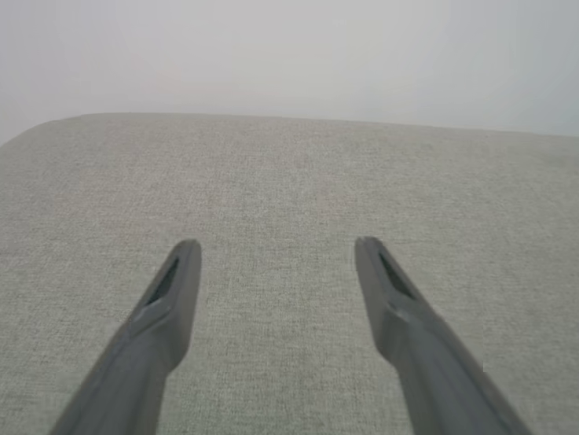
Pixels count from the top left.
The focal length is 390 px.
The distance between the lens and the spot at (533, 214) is 12 in.
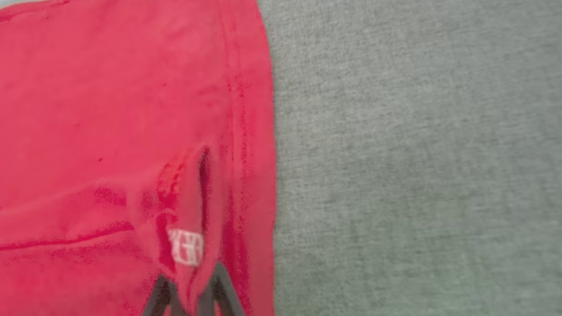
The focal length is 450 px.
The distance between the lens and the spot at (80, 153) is 6 in.
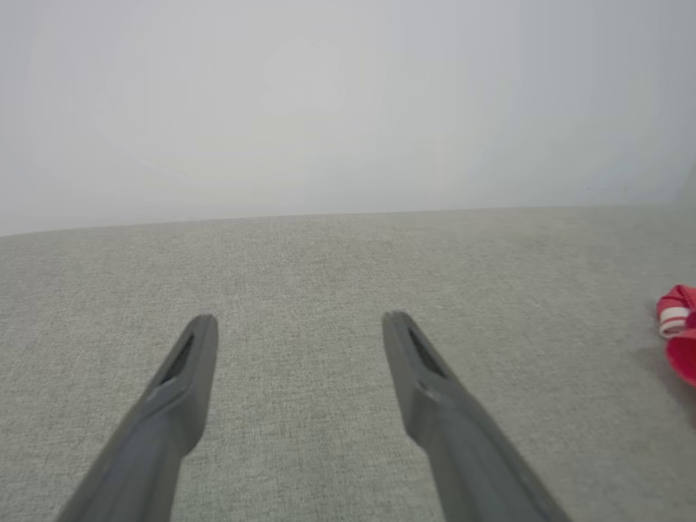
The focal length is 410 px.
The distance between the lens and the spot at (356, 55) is 19 in.
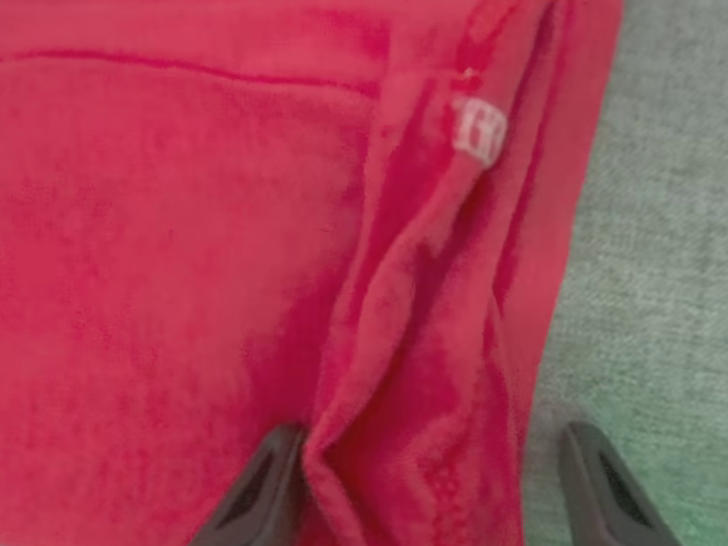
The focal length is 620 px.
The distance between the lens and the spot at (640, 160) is 4 in.
